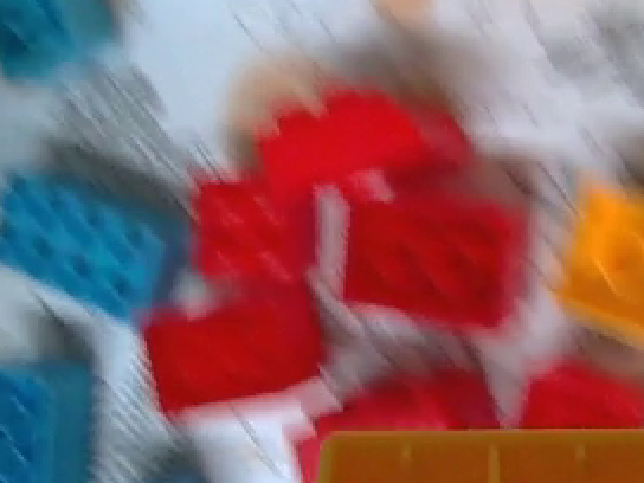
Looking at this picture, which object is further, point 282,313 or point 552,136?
point 282,313

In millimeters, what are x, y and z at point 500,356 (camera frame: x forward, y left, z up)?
(255, -50, -32)

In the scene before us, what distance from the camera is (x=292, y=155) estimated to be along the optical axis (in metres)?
0.247

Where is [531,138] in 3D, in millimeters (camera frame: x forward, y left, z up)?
(246, -57, 28)

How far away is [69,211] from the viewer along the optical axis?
0.302 metres

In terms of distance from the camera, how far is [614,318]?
0.218m

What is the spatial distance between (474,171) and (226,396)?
96 millimetres

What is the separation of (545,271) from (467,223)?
0.098ft

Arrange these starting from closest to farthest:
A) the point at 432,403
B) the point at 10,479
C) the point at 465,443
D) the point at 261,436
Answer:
1. the point at 465,443
2. the point at 432,403
3. the point at 261,436
4. the point at 10,479

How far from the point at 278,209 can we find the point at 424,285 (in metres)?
0.049

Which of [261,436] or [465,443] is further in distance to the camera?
[261,436]

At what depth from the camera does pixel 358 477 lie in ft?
0.279

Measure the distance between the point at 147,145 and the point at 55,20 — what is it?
4.7 cm

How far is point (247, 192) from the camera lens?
0.268 meters

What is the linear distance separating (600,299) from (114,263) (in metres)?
0.149

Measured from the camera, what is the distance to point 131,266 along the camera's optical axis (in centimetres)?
29.1

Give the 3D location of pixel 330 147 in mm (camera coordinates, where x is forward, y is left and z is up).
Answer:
(240, -3, 24)

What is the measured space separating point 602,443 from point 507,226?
0.491 ft

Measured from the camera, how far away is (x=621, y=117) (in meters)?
0.233

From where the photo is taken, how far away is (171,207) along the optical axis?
308 millimetres

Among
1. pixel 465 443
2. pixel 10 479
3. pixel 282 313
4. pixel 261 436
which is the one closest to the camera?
pixel 465 443

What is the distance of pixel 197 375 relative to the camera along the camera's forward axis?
0.281m

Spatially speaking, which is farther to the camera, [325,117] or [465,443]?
[325,117]
